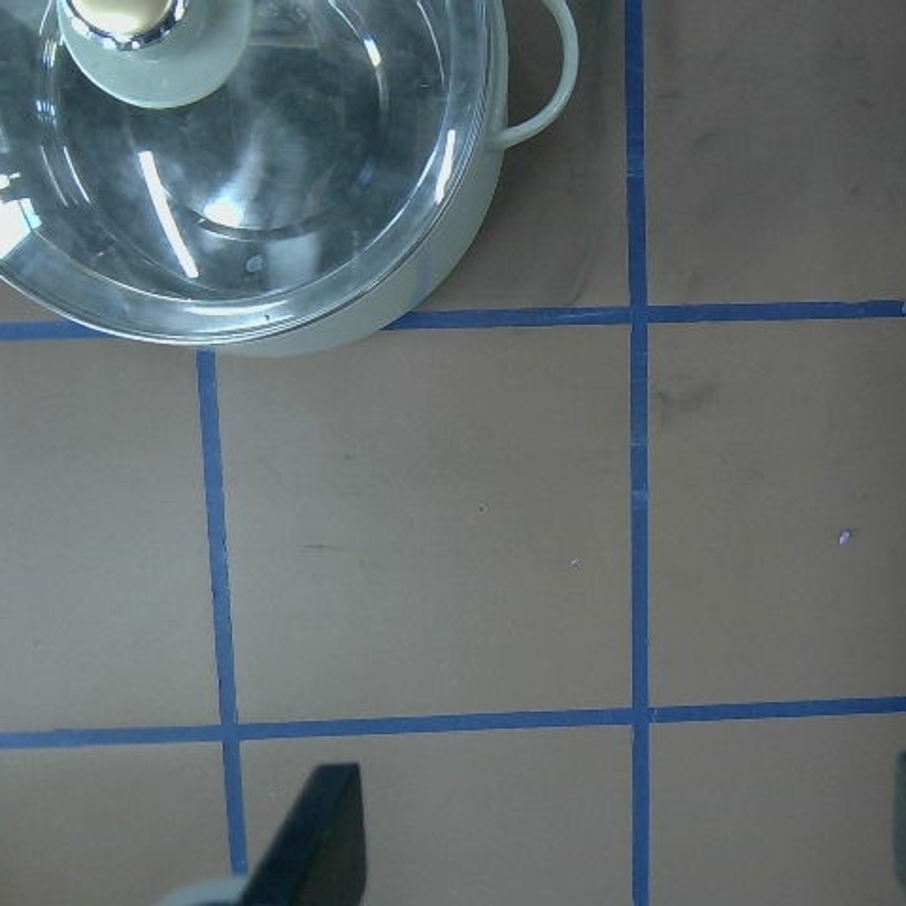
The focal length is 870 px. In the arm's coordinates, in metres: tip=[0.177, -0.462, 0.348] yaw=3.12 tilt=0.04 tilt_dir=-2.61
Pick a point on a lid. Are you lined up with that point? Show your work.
Lid: at (327, 210)
Where the gripper would land: (559, 511)
Offset right in the picture ~ -0.101 m
Offset up in the picture ~ 0.150 m
Picture right, in the arm's axes = (cos(yaw), sin(yaw)) = (cos(3.12), sin(3.12)) = (-1.000, 0.022)
Picture up, in the arm's axes = (-sin(yaw), cos(yaw)) = (-0.022, -1.000)
Move = offset right * picture right + offset up * picture up = -0.101 * (-1.000, 0.022) + 0.150 * (-0.022, -1.000) = (0.098, -0.152) m
Goal = tip + move = (0.177, -0.462) + (0.098, -0.152) = (0.275, -0.614) m
Distance to move = sqrt(0.098**2 + (-0.152)**2) = 0.181 m
Lined up (within 0.02 m)? 0.181 >= 0.02, so no
